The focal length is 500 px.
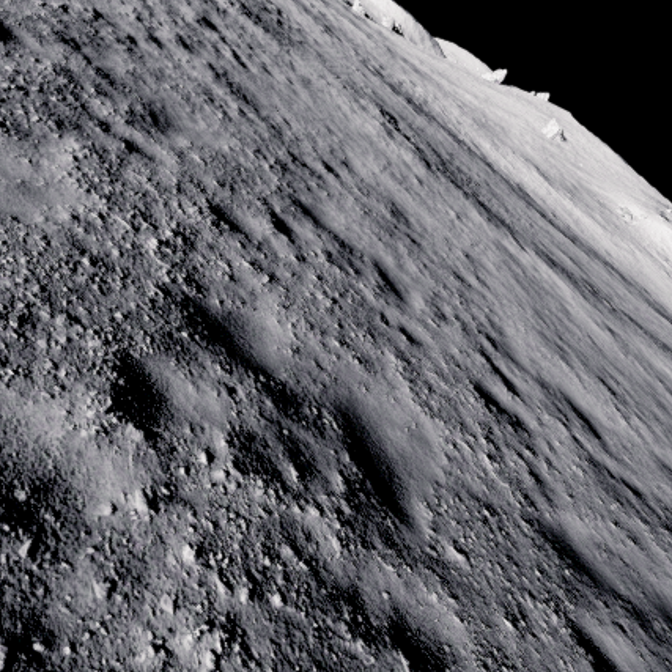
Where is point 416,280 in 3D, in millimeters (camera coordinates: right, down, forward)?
(1401, -967, 8605)

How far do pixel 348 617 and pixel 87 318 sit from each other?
258 cm

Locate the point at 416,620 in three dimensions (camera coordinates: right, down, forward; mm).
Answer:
(518, 1801, 3258)

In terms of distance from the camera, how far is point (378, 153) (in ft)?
48.2

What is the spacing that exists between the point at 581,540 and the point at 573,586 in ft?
3.00

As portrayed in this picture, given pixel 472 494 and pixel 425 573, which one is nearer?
pixel 425 573

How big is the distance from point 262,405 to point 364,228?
5.67 metres

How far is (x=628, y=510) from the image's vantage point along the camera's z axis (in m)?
6.73

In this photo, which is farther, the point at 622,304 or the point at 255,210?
the point at 622,304

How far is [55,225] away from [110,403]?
189cm

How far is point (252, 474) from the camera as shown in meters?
3.38

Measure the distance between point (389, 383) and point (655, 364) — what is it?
15.1 m

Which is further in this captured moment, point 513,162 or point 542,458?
point 513,162

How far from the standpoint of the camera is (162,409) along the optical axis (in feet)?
11.0

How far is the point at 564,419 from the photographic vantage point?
7.90 metres

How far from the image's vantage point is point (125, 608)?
2336 millimetres

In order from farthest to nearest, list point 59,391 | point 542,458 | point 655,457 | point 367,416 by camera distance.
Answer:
point 655,457 → point 542,458 → point 367,416 → point 59,391

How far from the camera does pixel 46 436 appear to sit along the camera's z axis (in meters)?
2.73

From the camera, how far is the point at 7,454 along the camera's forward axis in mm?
2546

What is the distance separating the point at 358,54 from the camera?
37.0 metres

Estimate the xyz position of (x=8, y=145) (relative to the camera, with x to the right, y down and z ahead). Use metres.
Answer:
(-2.95, -1.73, 4.61)

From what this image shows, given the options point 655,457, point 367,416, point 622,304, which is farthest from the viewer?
point 622,304

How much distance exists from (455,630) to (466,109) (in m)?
60.1
